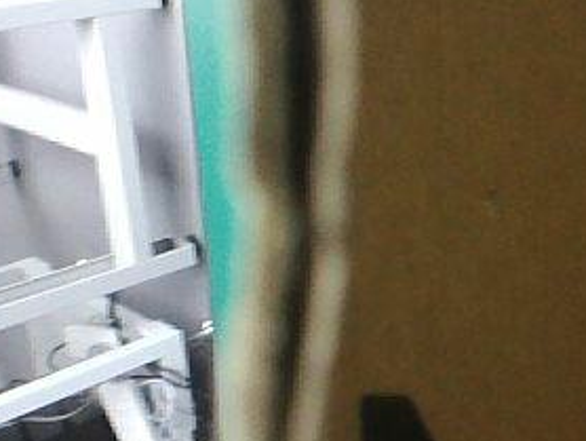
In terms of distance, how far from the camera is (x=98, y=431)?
110.85 inches

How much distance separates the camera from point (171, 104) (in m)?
2.735

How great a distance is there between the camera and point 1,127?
3724mm

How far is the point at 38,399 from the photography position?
249.1 centimetres

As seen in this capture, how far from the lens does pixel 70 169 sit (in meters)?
3.362

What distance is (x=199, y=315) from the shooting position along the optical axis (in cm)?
283.9

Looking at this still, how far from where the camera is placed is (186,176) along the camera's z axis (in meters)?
2.765

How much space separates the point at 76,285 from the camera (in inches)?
106.56

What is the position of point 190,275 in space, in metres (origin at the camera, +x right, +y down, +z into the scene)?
(-0.275, 0.148, 2.826)

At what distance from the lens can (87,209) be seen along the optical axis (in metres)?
3.330
